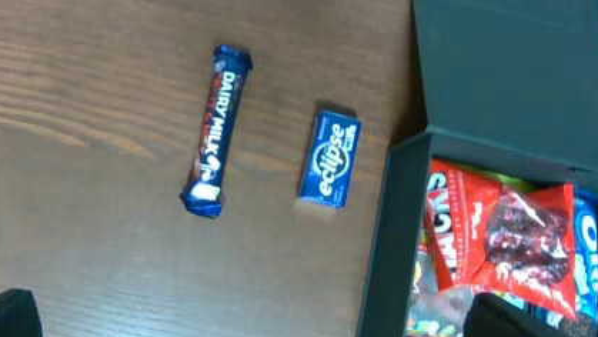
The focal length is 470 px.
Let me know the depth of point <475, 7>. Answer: approximately 47.2 cm
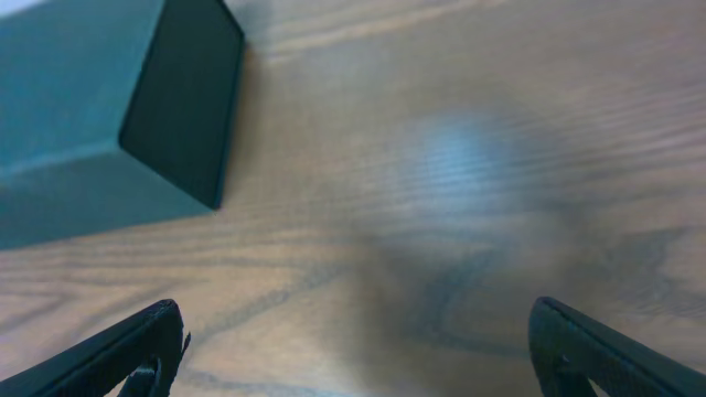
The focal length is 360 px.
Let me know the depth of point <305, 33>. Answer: approximately 30.2 cm
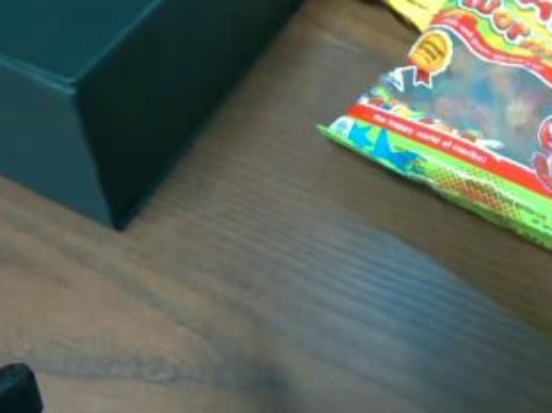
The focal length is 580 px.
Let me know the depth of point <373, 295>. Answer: approximately 22.6 cm
